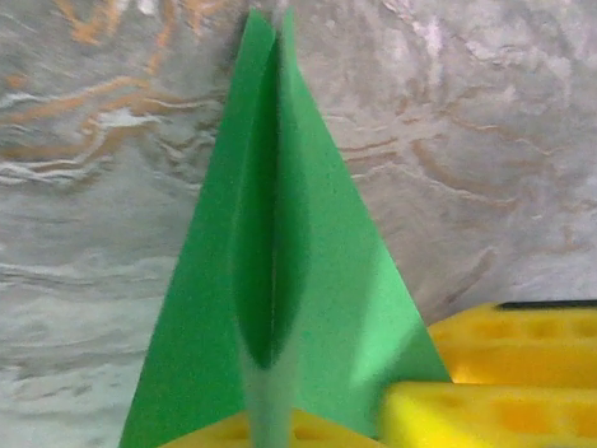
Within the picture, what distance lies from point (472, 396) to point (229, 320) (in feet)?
0.177

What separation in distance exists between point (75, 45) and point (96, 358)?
0.059 m

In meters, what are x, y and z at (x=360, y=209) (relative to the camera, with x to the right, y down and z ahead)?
(0.014, -0.003, 0.112)

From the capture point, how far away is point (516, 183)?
0.165 m

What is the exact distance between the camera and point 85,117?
0.290 feet

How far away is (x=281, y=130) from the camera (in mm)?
108

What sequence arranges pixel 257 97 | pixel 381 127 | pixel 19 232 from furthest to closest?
pixel 381 127 → pixel 257 97 → pixel 19 232

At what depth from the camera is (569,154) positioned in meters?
0.180

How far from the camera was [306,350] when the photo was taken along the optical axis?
11.1cm

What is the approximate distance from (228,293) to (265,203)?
0.83 inches

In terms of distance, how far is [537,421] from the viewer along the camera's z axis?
102 mm

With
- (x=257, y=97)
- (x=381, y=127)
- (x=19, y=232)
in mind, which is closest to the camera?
(x=19, y=232)

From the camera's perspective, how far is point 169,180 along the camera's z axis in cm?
9.9

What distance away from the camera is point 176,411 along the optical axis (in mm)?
100

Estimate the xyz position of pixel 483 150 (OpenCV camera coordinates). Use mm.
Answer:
(54, -22, 153)

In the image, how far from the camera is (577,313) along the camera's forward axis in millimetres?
136

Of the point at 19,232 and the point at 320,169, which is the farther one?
the point at 320,169

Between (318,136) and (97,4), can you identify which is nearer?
(97,4)

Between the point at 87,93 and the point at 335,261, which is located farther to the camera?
the point at 335,261

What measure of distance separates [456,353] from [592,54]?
12.0cm

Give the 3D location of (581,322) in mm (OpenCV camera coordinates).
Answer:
(73, 26, 133)

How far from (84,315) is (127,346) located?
0.012 metres
